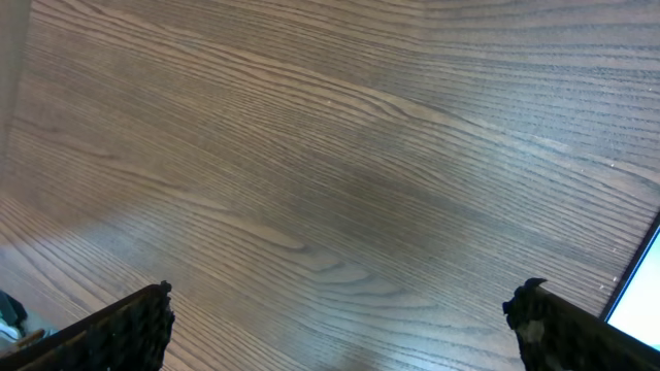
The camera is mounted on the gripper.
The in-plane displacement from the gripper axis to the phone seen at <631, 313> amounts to 0.231 m right and 0.128 m down.
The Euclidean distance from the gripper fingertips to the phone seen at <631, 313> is 0.288 m.
